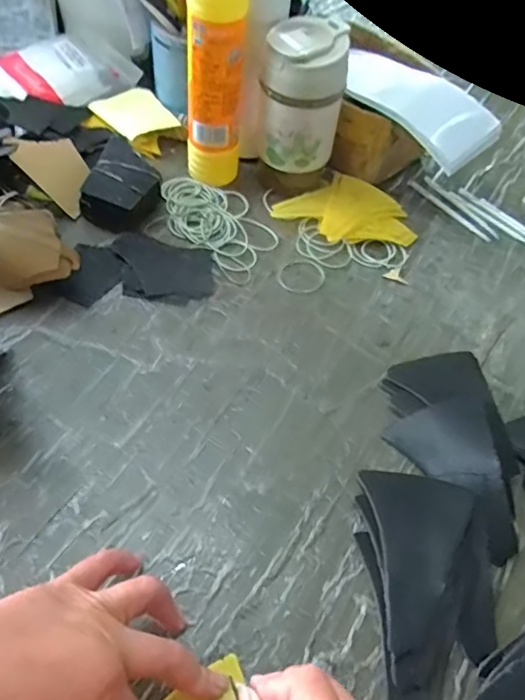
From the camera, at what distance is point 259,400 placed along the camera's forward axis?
458 millimetres

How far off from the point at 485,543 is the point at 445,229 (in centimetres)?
33.7

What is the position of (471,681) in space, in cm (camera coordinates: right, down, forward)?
(13.2, 21.0, 34.9)

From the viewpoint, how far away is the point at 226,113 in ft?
1.759

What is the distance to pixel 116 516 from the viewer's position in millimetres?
392

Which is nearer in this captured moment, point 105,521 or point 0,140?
point 105,521

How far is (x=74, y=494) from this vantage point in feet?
1.305

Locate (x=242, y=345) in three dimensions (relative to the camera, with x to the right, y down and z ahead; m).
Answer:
(-0.017, -0.004, 0.488)

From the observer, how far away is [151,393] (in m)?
0.454

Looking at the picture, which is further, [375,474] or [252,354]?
[252,354]

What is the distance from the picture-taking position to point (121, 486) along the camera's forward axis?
405 mm

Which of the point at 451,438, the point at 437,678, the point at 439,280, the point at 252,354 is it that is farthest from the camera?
the point at 439,280

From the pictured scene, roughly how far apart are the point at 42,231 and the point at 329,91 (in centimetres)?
28.3

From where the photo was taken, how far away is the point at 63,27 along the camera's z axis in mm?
689

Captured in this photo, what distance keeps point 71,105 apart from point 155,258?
24.6 centimetres

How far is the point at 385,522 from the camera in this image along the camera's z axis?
15.77 inches

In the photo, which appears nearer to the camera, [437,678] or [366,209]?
[437,678]

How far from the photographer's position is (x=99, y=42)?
2.169 ft

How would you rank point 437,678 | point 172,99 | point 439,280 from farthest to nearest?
point 172,99, point 439,280, point 437,678

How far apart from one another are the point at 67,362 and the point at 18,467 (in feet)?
0.309

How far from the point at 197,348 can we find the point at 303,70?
260 mm

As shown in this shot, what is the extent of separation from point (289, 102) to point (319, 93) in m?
0.046

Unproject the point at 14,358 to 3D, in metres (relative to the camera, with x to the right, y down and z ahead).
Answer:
(-0.206, 0.007, 0.461)
